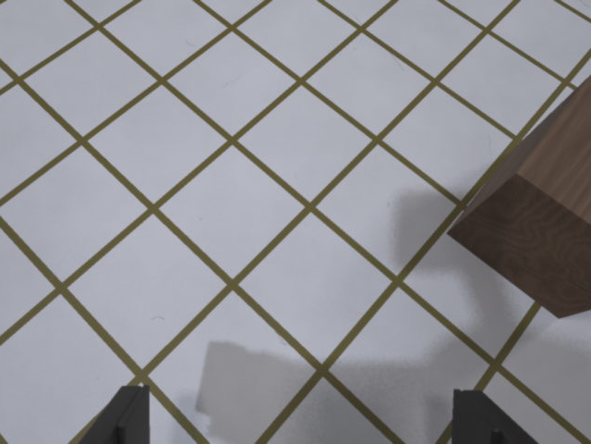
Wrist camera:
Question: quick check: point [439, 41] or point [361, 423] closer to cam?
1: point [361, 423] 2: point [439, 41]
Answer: 1

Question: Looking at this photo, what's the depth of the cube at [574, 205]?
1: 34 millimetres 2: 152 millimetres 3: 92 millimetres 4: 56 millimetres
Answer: 2

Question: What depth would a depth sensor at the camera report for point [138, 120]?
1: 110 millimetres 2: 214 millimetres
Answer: 2

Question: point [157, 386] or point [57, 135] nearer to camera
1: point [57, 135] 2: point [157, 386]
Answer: 2

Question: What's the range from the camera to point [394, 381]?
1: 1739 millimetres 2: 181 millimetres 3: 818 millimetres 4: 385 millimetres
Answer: 2

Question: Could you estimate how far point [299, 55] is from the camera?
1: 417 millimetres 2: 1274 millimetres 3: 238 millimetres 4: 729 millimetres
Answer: 3

